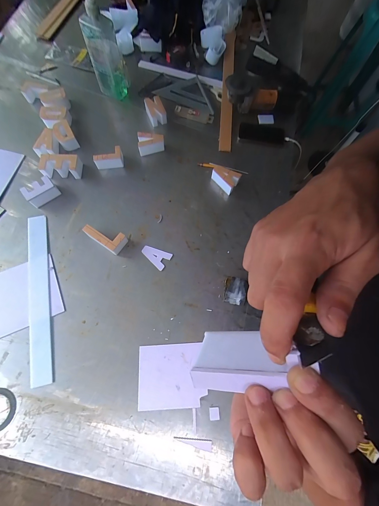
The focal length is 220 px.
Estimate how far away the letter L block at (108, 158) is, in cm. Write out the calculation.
Edges: (95, 165), (123, 155)
Real size ≈ 9.5 cm
Size in the image = sqrt((123 - 95)^2 + (165 - 155)^2) = 30 px
Distance from the camera = focal length * real size / size in the image = 220 * 9.5 / 30 = 69.7 cm
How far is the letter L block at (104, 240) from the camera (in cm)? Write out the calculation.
Edges: (86, 224), (122, 249)
Real size ≈ 12.4 cm
Size in the image = sqrt((122 - 86)^2 + (249 - 224)^2) = 44 px
Distance from the camera = focal length * real size / size in the image = 220 * 12.4 / 44 = 62.0 cm
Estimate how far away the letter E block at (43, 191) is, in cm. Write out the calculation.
Edges: (25, 199), (53, 183)
Real size ≈ 9.7 cm
Size in the image = sqrt((53 - 25)^2 + (199 - 183)^2) = 32 px
Distance from the camera = focal length * real size / size in the image = 220 * 9.7 / 32 = 66.7 cm
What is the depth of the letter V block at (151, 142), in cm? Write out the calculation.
Edges: (137, 144), (164, 144)
Real size ≈ 8.9 cm
Size in the image = 164 - 137 = 27 px
Distance from the camera = focal length * real size / size in the image = 220 * 8.9 / 27 = 72.5 cm
